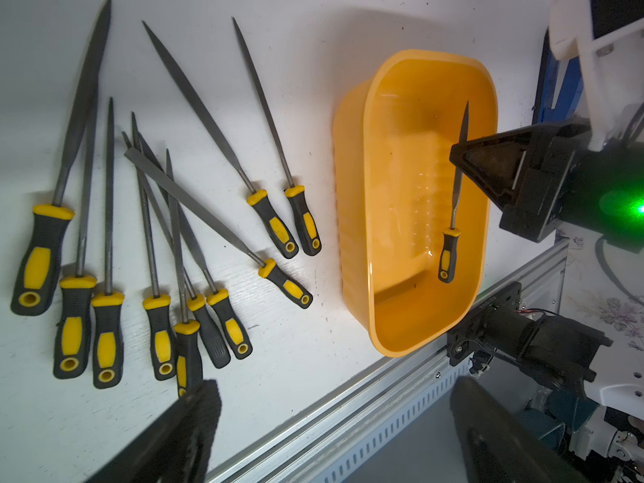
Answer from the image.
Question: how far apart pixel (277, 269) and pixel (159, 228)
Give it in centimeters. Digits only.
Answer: 9.1

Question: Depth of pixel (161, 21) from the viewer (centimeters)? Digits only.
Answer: 17.5

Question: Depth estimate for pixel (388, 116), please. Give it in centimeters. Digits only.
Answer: 27.0

